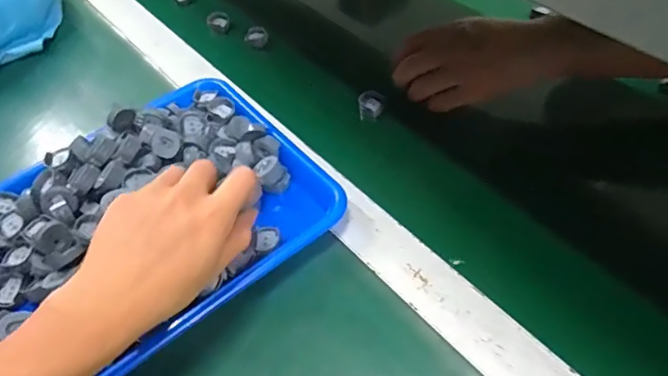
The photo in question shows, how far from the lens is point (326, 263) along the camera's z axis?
0.426 metres

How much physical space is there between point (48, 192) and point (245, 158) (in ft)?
0.574

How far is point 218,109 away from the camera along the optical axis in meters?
0.529

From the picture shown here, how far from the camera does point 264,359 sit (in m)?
0.377

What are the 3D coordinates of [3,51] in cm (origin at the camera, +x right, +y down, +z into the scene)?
(-42.3, -17.5, 65.0)

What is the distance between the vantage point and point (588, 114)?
575mm

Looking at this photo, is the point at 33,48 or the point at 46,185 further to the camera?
the point at 33,48

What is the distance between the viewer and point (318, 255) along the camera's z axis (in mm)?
431

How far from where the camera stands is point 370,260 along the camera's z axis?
42.8 cm

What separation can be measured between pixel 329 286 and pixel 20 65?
0.528m

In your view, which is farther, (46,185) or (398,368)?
(46,185)

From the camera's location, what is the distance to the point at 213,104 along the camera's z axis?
534mm

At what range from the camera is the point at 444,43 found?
48.4 centimetres

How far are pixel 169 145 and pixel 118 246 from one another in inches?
6.88

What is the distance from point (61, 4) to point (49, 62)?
0.119 metres

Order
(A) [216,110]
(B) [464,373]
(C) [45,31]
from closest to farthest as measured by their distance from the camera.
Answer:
(B) [464,373] < (A) [216,110] < (C) [45,31]

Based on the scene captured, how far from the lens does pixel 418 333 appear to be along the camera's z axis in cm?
38.1

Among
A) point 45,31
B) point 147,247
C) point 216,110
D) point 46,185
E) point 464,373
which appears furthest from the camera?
point 45,31

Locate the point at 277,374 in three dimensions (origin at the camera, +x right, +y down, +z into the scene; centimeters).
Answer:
(-4.2, 13.8, 37.2)

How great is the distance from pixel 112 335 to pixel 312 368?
0.146m

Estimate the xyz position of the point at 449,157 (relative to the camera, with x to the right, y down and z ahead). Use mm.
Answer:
(144, -38, 629)

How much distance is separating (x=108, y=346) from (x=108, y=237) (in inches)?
2.57

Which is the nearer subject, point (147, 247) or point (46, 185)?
point (147, 247)
